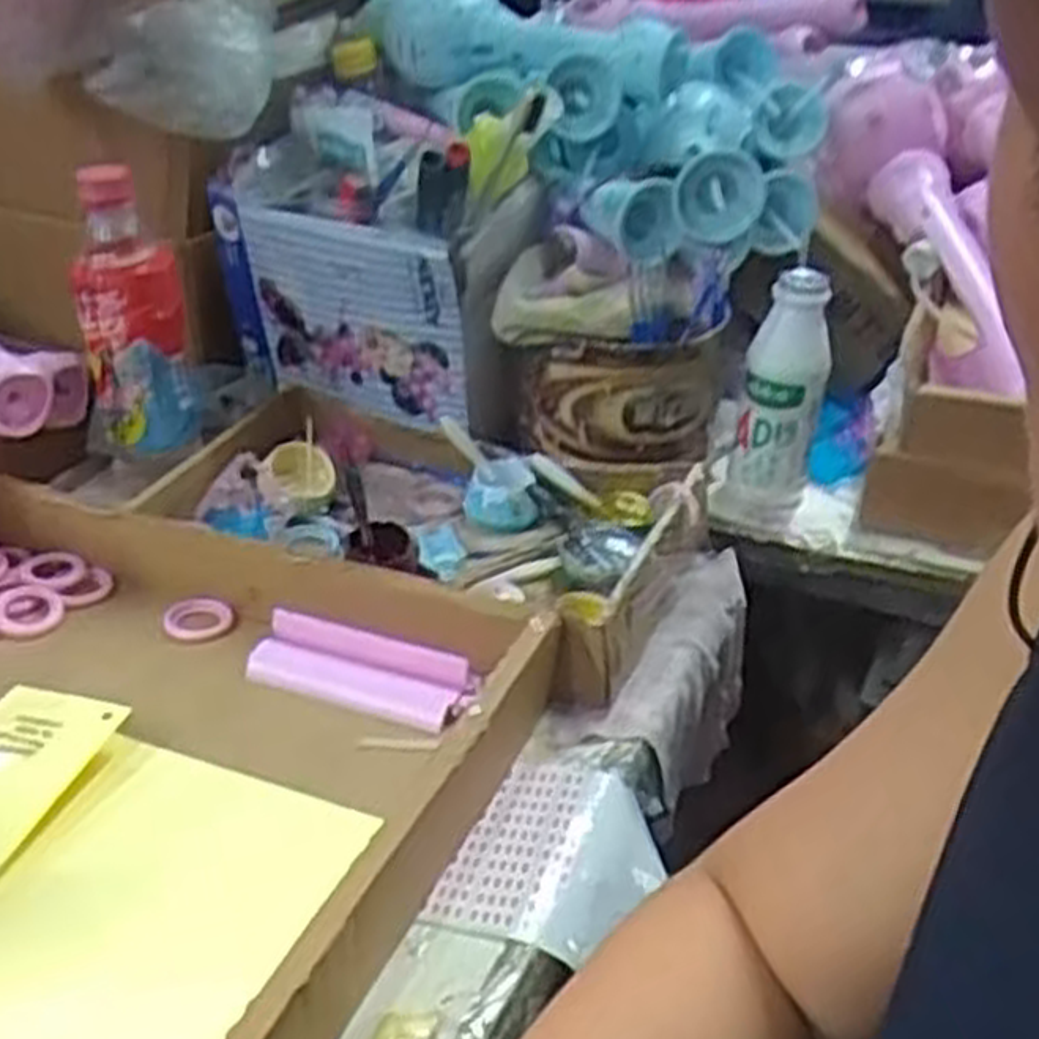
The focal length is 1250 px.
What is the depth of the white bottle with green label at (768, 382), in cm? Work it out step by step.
Edge pixels: (815, 269), (751, 526)
Physical span ≈ 16.5 cm
Span in pixels = √((815 - 751)² + (526 - 269)²) = 265 px
Depth = focal length × physical span / span in pixels = 1250 × 16.5 / 265 = 77.8 cm
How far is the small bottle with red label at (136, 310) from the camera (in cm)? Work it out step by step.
Edge pixels: (113, 163), (149, 459)
Physical span ≈ 17.6 cm
Span in pixels = √((149 - 113)² + (459 - 163)²) = 298 px
Depth = focal length × physical span / span in pixels = 1250 × 17.6 / 298 = 73.8 cm
